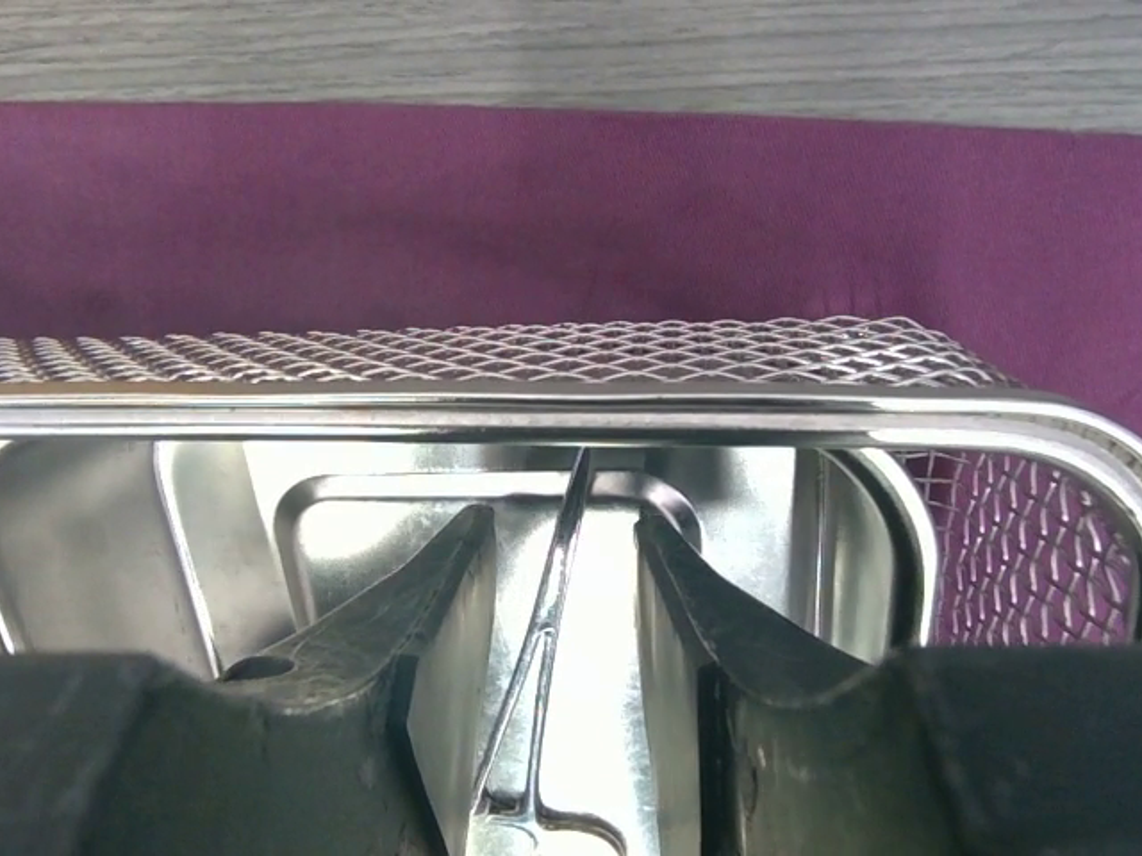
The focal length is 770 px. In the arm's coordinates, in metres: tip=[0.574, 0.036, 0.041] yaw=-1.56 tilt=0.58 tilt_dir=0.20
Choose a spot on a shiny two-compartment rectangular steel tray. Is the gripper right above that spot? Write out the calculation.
Shiny two-compartment rectangular steel tray: pixel (182, 485)
Spot straight below the gripper: (568, 506)
Offset right in the image ≈ -0.087 m
Offset up in the image ≈ 0.000 m
Image right, in the arm's axes = (cos(yaw), sin(yaw)) = (cos(-1.56), sin(-1.56)) = (0.011, -1.000)
Image up, in the arm's axes = (-sin(yaw), cos(yaw)) = (1.000, 0.011)
Move = offset right * image right + offset up * image up = -0.087 * (0.011, -1.000) + 0.000 * (1.000, 0.011) = (-0.001, 0.087) m
Goal = tip + move = (0.574, 0.036) + (-0.001, 0.087) = (0.573, 0.123) m
Length of the move = sqrt((-0.001)^2 + 0.087^2) = 0.087 m
Lined up (within 0.02 m)? 0.087 >= 0.02, so no
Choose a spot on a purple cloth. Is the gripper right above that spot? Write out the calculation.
Purple cloth: pixel (1123, 259)
Spot straight below the gripper: (568, 506)
Offset right in the image ≈ 0.100 m
Offset up in the image ≈ 0.052 m
Image right, in the arm's axes = (cos(yaw), sin(yaw)) = (cos(-1.56), sin(-1.56)) = (0.011, -1.000)
Image up, in the arm's axes = (-sin(yaw), cos(yaw)) = (1.000, 0.011)
Move = offset right * image right + offset up * image up = 0.100 * (0.011, -1.000) + 0.052 * (1.000, 0.011) = (0.053, -0.099) m
Goal = tip + move = (0.574, 0.036) + (0.053, -0.099) = (0.627, -0.063) m
Length of the move = sqrt(0.053^2 + (-0.099)^2) = 0.112 m
Lined up (within 0.02 m)? 0.112 >= 0.02, so no
